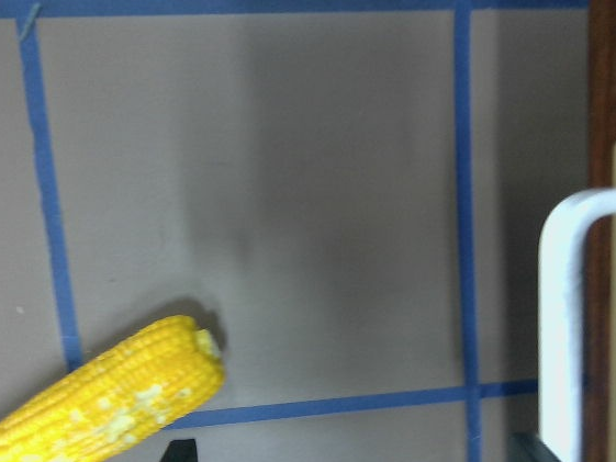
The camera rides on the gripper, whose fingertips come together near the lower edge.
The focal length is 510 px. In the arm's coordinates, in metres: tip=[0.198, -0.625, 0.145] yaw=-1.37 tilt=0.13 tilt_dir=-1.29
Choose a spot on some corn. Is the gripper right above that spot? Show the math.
Corn: at (164, 372)
Where the gripper would land: (298, 334)
Offset right in the image ~ -0.075 m
Offset up in the image ~ -0.006 m
Image right, in the arm's axes = (cos(yaw), sin(yaw)) = (cos(-1.37), sin(-1.37)) = (0.199, -0.980)
Image up, in the arm's axes = (-sin(yaw), cos(yaw)) = (0.980, 0.199)
Move = offset right * image right + offset up * image up = -0.075 * (0.199, -0.980) + (-0.006) * (0.980, 0.199) = (-0.021, 0.072) m
New position = tip + move = (0.198, -0.625) + (-0.021, 0.072) = (0.177, -0.553) m
Distance to move = sqrt((-0.021)**2 + 0.072**2) = 0.075 m
Lined up (within 0.02 m)? 0.075 >= 0.02, so no
